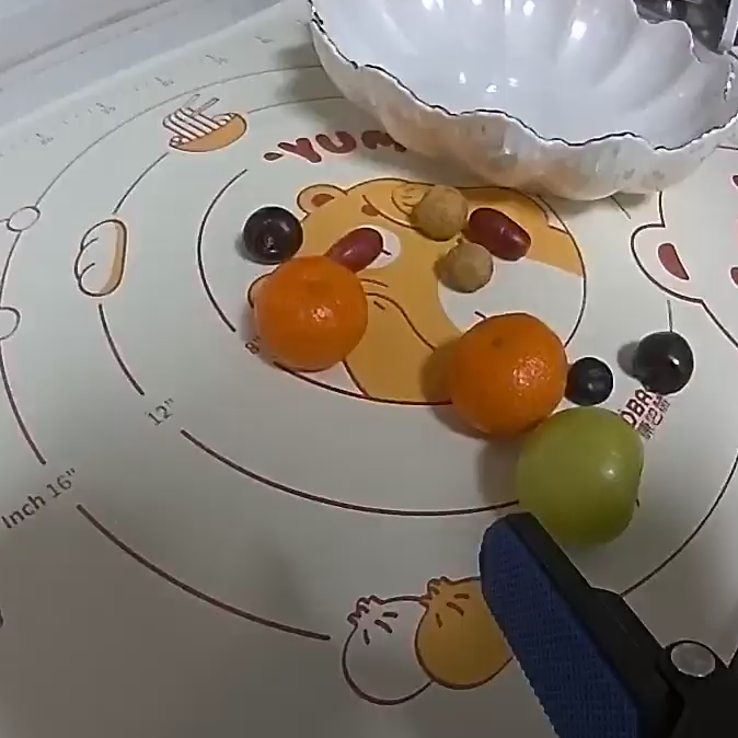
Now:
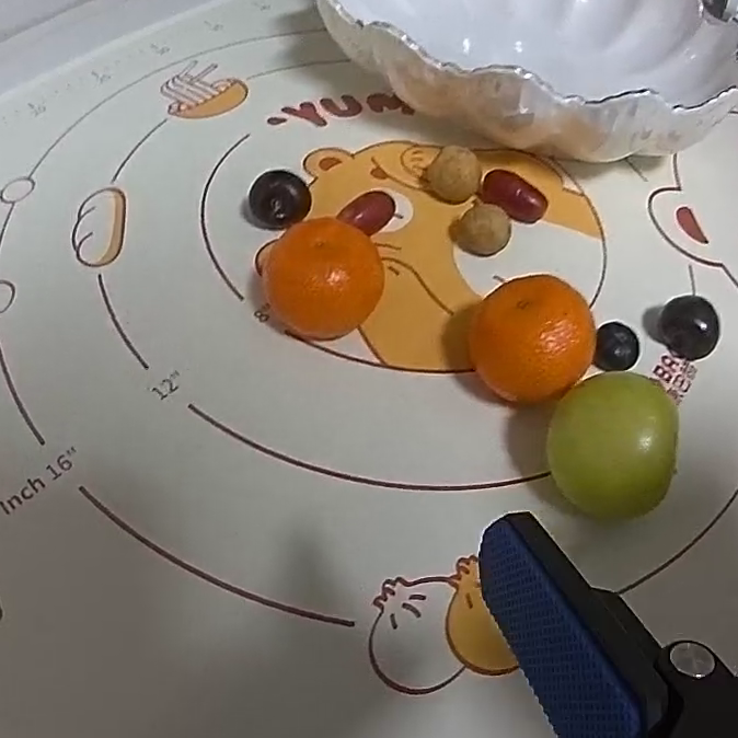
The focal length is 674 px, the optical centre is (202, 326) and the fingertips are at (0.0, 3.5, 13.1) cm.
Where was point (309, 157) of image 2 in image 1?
[302, 193]
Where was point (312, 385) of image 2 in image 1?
[298, 415]
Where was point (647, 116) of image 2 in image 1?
[630, 157]
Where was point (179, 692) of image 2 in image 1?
[168, 697]
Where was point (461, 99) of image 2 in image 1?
[449, 140]
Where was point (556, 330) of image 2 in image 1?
[528, 368]
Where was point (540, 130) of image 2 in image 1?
[524, 172]
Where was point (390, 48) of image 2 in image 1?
[382, 90]
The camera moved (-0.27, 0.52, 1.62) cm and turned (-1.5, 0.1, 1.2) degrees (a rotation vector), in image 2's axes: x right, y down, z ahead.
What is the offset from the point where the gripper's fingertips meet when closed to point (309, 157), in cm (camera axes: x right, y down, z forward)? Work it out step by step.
Match in image 1: (302, 193)
Lens distortion: too large to triangulate
Depth by eye: about 33.7 cm
Right of the camera: about 5.5 cm
Down from the camera: about -8.7 cm
Offset = (right, down, depth) - fingertips = (5.5, -8.7, 33.7) - (0.0, 3.5, 13.1) = (5.5, -12.2, 20.6) cm
Would the fingertips close on that exact spot? no
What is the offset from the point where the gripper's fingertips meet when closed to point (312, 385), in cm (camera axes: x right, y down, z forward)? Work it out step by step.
Match in image 1: (298, 415)
Lens distortion: small
Without the rotation = (298, 415) rotated by (1.5, -0.1, -1.2) degrees = (298, 395)
Parallax in x = 298 - 312 = -14 px
Pixels from centre = 298 - 202 = 96 px
Depth = (focal length * move right - pixels from centre * move ahead) / parallax = (674 * (-0.27) - 96 * 1.62) / (-14) = (-181.98 - 155.52) / (-14) = -337.5 / (-14) = 24.1 cm
Right of the camera = (x - centre x) * depth / focal length = (312 - 202) * 24.1 / 674 = 3.9 cm
Down from the camera = (y - centre y) * depth / focal length = (385 - 326) * 24.1 / 674 = 2.1 cm
Offset = (right, down, depth) - fingertips = (3.9, 2.1, 24.1) - (0.0, 3.5, 13.1) = (3.9, -1.4, 11.0) cm
Would the fingertips close on that exact spot? no
